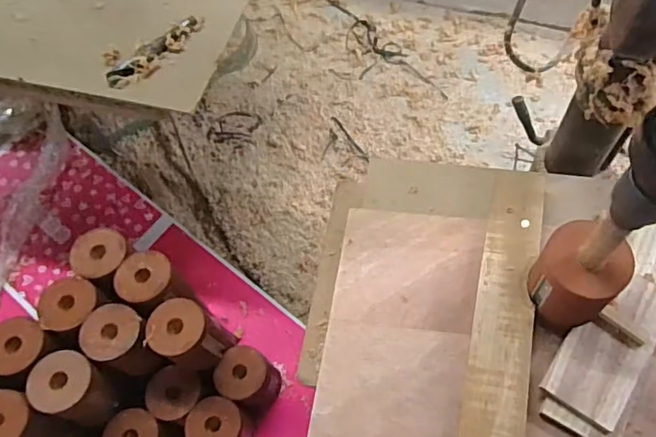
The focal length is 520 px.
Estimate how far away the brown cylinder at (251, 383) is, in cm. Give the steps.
Edges: (218, 362), (278, 395)
Real size ~ 10.6 cm
Apparent size = sqrt((278 - 218)**2 + (395 - 362)**2) = 68 px
Distance = focal length * real size / apparent size = 520 * 10.6 / 68 = 81.1 cm
